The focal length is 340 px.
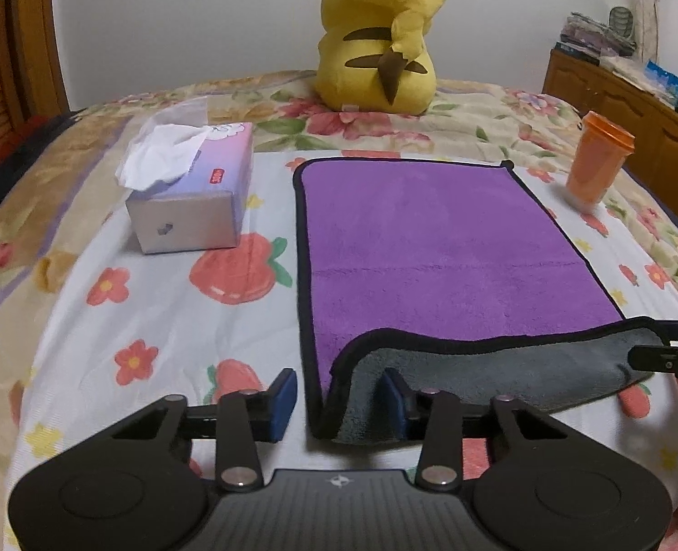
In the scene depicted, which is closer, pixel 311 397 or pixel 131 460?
pixel 131 460

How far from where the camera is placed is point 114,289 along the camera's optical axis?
0.229 meters

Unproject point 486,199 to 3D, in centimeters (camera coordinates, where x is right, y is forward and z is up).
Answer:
(16.8, 35.5, 8.9)

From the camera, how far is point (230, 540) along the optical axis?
3.9 centimetres

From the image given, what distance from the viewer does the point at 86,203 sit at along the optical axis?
1.110ft

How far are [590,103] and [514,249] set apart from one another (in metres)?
1.632

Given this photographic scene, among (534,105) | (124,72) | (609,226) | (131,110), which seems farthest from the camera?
(124,72)

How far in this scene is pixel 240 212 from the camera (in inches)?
11.03

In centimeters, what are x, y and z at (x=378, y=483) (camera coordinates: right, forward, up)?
(0.7, 5.5, -4.0)

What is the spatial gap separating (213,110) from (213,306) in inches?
21.73

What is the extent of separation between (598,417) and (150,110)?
858 millimetres

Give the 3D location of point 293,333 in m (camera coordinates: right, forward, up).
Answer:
(-0.029, 0.216, -0.037)

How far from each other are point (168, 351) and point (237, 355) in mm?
48

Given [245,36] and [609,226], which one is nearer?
[609,226]

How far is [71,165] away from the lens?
394 millimetres

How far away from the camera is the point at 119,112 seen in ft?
1.851

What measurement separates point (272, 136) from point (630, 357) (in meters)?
0.537

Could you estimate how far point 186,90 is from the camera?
0.697 metres

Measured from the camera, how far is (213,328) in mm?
214

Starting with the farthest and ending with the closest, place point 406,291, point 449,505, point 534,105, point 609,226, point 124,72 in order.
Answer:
point 124,72 > point 534,105 > point 609,226 > point 406,291 > point 449,505

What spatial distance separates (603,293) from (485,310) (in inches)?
6.18

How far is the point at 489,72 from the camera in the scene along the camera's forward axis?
1453 mm

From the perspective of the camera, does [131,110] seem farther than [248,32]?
No
